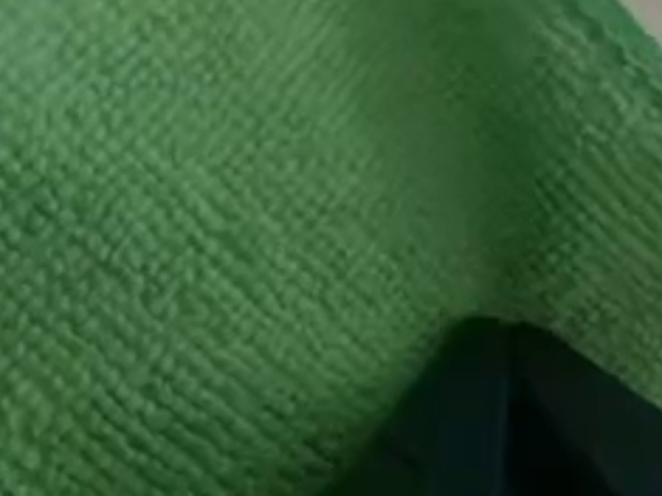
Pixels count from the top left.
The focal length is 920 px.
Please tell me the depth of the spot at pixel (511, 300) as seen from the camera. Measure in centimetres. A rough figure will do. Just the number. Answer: 11
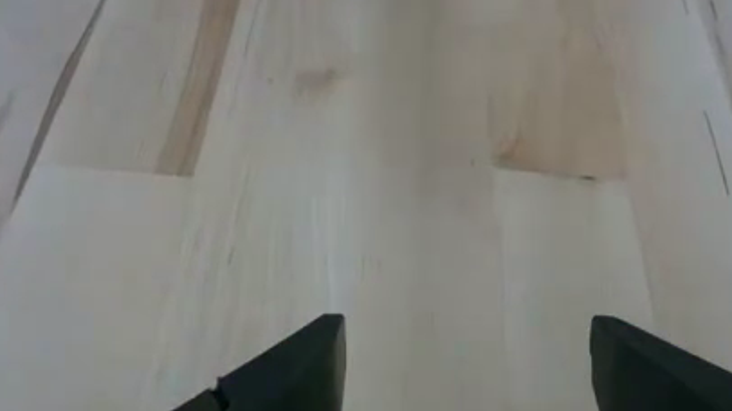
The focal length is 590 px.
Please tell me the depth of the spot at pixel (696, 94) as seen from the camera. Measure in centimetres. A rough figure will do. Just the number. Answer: 20
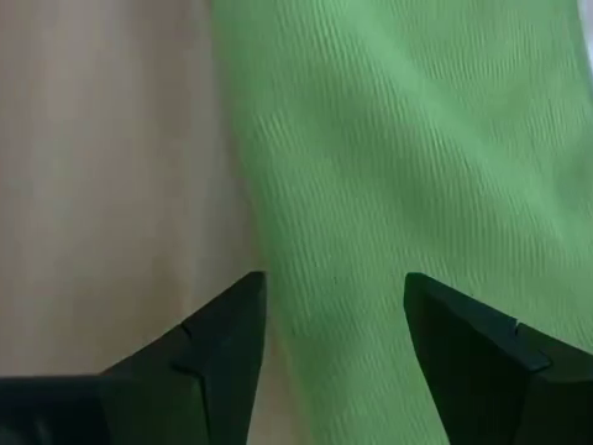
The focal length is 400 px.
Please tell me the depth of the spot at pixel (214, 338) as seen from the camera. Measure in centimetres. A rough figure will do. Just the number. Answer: 7
